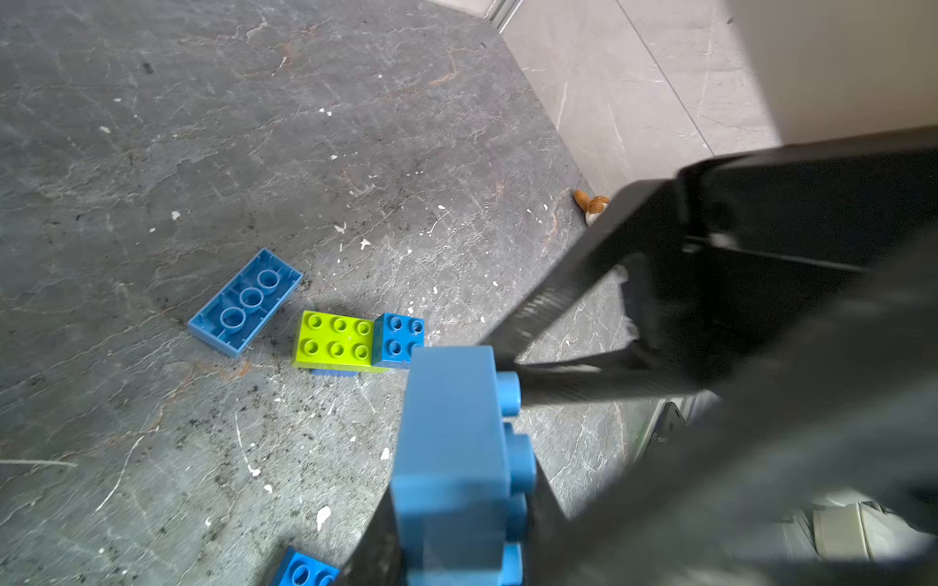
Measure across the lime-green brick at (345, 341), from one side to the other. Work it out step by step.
True size ≈ 4.8 cm
Opposite edges: (296, 338), (372, 344)
Apparent size = √((372 − 296)² + (344 − 338)²) = 76 px
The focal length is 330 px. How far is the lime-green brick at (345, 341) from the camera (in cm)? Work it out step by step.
Distance = focal length × true size / apparent size = 330 × 4.8 / 76 = 20.8 cm
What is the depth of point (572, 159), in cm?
64.6
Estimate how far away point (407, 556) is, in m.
0.065
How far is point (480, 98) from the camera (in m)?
0.526
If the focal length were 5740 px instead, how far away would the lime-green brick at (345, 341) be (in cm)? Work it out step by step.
Distance = focal length × true size / apparent size = 5740 × 4.8 / 76 = 362.5 cm
